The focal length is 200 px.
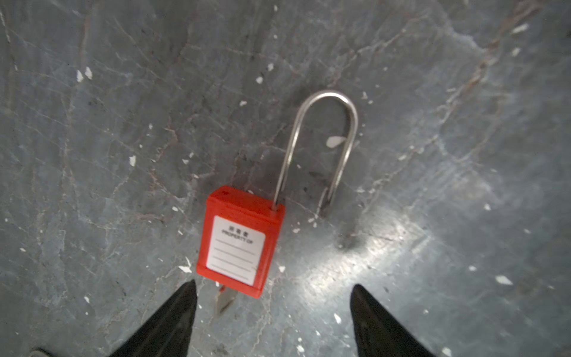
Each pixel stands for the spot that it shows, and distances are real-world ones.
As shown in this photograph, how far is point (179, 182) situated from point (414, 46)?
5.31 inches

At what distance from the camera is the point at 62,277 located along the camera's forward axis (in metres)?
0.173

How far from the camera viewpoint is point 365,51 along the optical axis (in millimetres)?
88

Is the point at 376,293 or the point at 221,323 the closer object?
the point at 376,293

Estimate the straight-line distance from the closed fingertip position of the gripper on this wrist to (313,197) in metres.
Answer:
0.049

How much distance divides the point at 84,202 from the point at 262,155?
0.137m

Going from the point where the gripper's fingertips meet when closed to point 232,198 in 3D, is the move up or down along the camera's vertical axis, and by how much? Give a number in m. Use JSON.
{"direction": "up", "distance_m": 0.041}

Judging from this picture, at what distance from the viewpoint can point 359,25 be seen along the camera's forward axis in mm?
86

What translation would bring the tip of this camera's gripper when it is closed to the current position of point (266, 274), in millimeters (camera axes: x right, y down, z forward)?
(-2, -2, 14)

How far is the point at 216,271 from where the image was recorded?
11.0 cm

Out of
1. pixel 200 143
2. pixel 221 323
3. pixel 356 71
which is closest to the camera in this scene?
pixel 356 71

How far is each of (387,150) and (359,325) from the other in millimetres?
75

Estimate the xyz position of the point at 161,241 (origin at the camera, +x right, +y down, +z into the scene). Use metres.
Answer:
(-0.077, 0.041, 0.139)

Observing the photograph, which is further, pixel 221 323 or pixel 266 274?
pixel 221 323

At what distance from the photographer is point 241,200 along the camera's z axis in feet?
0.341

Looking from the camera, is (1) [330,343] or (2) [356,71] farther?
(1) [330,343]

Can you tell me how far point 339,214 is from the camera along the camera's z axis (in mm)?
109

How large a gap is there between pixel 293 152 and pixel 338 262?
65 mm

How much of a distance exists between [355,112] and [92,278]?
0.226m

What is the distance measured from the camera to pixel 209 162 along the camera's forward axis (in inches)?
4.59

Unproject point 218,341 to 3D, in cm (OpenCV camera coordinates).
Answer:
(-4.2, 11.6, 15.3)

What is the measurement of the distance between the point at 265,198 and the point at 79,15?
13.8 cm

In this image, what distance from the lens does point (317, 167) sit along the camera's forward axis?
105 mm

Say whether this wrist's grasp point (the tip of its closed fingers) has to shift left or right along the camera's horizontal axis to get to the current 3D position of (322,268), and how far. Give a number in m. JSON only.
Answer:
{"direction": "right", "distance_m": 0.030}

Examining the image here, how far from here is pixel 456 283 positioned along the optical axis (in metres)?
0.105

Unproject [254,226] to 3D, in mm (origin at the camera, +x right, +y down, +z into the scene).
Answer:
(-9, 22, 98)

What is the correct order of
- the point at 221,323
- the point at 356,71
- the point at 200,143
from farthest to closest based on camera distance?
the point at 221,323
the point at 200,143
the point at 356,71
